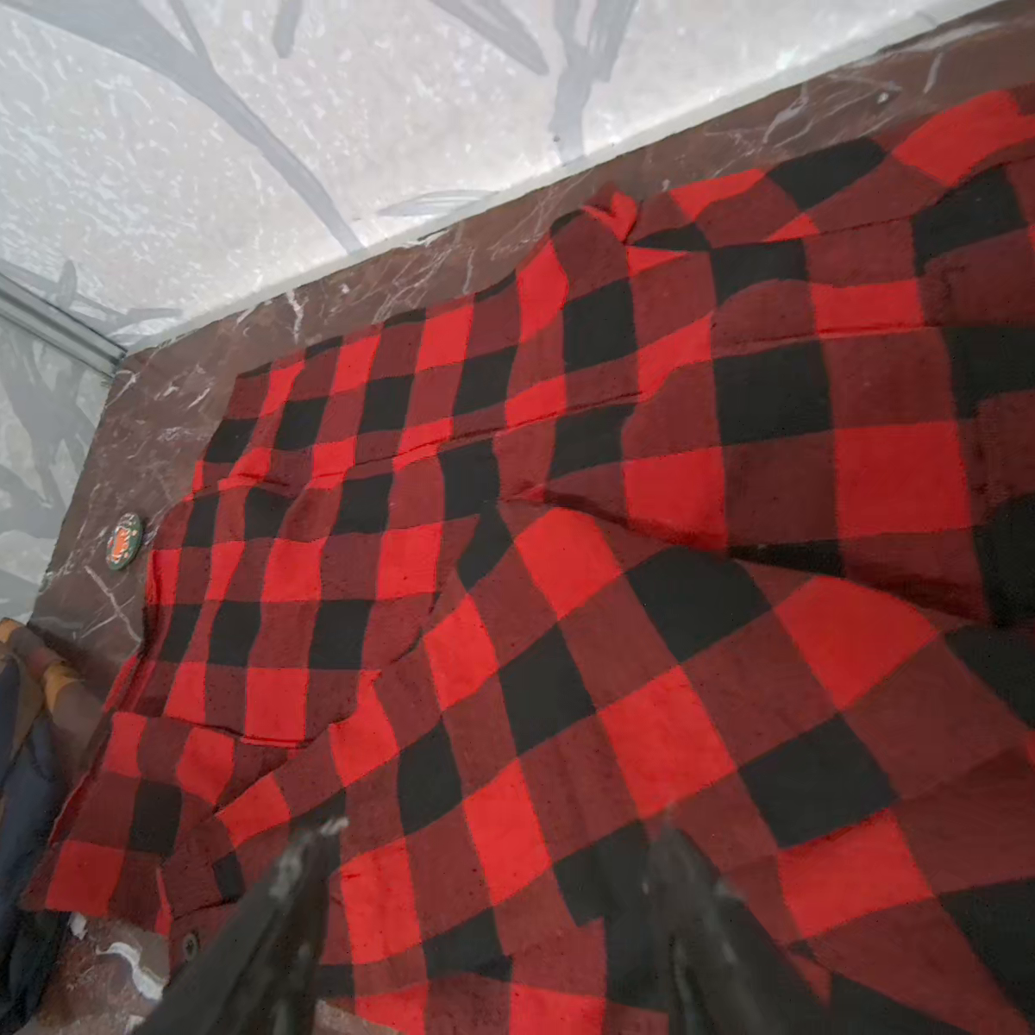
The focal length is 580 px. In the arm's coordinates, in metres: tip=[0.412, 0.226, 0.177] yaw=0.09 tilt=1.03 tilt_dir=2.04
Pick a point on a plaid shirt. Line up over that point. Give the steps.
Plaid shirt: pixel (809, 530)
Where the gripper would land: (687, 834)
Error right in the picture ≈ 0.060 m
Error up in the picture ≈ 0.100 m
Picture right, in the arm's axes = (cos(yaw), sin(yaw)) = (cos(0.09), sin(0.09)) = (0.996, 0.090)
Picture up, in the arm's axes = (-sin(yaw), cos(yaw)) = (-0.090, 0.996)
Move = error right × picture right + error up × picture up = 0.060 × (0.996, 0.090) + 0.100 × (-0.090, 0.996) = (0.051, 0.105) m
Goal = tip + move = (0.412, 0.226) + (0.051, 0.105) = (0.463, 0.331) m
Length of the move = √(0.051² + 0.105²) = 0.117 m
Lined up before moving (within 0.02 m)? 0.117 ≥ 0.02, so no
